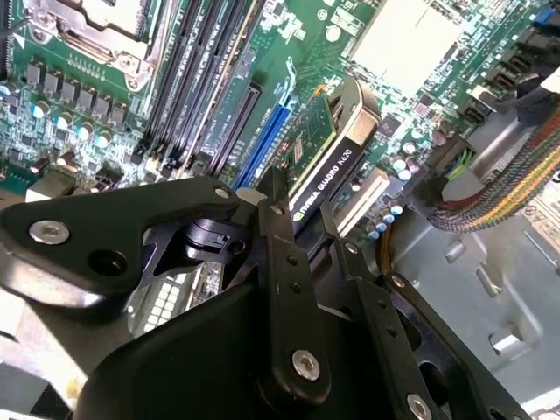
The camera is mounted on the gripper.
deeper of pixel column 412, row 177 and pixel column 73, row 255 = pixel column 412, row 177
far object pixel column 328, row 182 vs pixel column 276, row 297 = pixel column 328, row 182
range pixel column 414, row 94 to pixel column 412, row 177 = 55 mm
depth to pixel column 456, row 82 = 207 mm
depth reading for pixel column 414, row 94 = 211 mm
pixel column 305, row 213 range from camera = 134 mm
